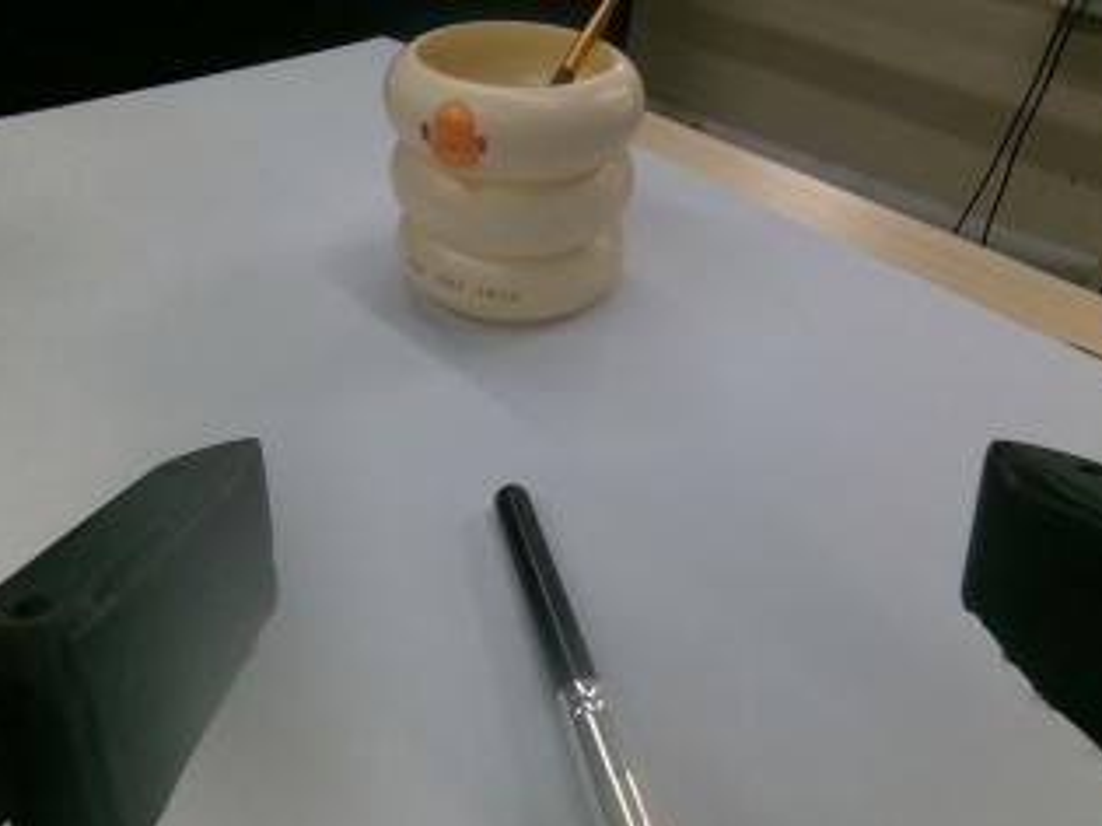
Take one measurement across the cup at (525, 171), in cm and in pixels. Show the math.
True size: about 9.6 cm
Endpoints: (393, 171), (631, 171)
Size in pixels = 631 - 393 = 238 px
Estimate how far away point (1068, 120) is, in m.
1.173
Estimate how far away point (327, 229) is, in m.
0.381
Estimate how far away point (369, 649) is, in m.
0.210
